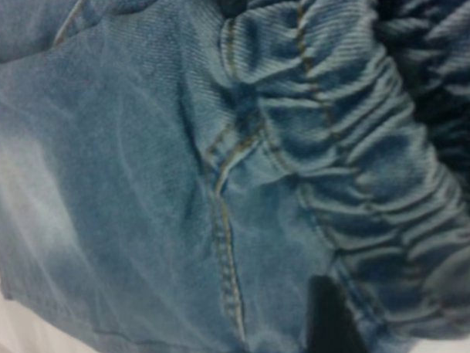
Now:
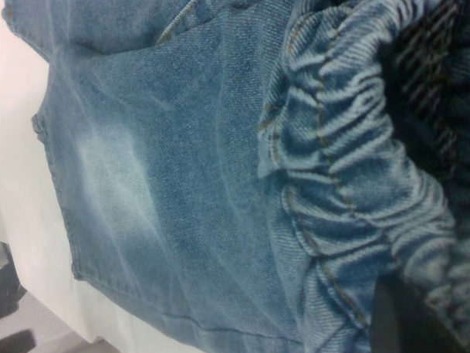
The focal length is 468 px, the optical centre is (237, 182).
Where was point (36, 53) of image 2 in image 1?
out of view
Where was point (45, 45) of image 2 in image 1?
out of view
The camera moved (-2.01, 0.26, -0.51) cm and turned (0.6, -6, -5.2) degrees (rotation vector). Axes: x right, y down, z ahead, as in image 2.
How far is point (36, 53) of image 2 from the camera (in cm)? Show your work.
Same point in image 1: out of view, so can't triangulate
Depth by eye: about 43.3 cm
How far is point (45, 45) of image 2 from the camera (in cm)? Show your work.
Same point in image 1: out of view, so can't triangulate
Depth by eye: about 39.5 cm
